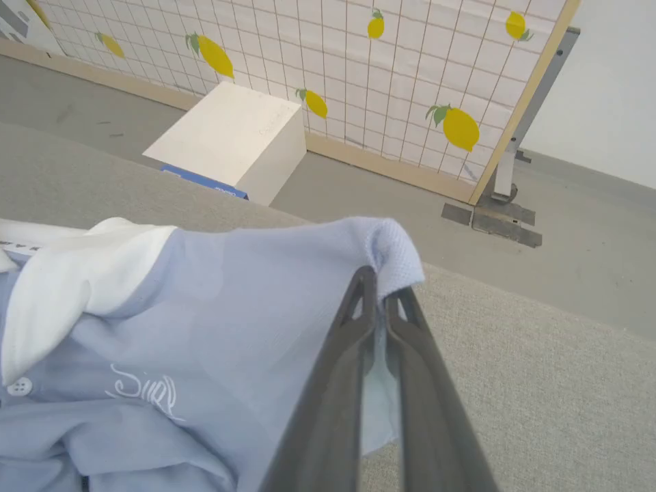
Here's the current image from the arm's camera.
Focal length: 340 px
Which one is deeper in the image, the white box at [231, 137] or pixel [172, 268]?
white box at [231, 137]
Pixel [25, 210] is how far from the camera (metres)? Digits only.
0.360
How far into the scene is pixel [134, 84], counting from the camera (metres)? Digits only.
1.019
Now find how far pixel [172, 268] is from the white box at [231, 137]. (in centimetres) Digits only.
62.2
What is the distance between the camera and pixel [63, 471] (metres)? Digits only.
0.197
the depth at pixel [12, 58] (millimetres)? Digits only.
1206
